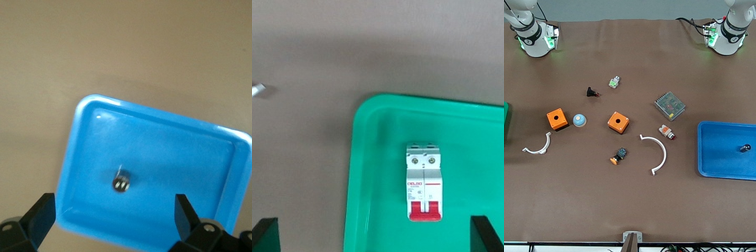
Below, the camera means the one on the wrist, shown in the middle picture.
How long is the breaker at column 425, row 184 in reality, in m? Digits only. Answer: 0.076
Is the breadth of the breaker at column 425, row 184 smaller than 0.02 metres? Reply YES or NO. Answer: NO.
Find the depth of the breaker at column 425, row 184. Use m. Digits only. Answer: 0.321
